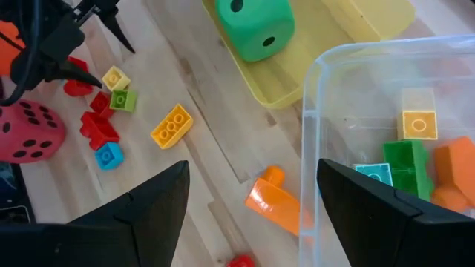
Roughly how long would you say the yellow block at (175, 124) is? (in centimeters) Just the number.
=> 6.3
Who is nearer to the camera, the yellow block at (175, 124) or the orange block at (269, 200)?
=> orange block
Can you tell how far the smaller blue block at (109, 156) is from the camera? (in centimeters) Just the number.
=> 37.5
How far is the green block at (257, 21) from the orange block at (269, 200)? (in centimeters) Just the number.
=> 20.8
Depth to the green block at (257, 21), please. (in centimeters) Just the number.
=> 27.1
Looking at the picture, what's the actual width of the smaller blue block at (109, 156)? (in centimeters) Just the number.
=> 4.0
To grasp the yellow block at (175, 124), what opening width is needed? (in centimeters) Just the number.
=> 3.8
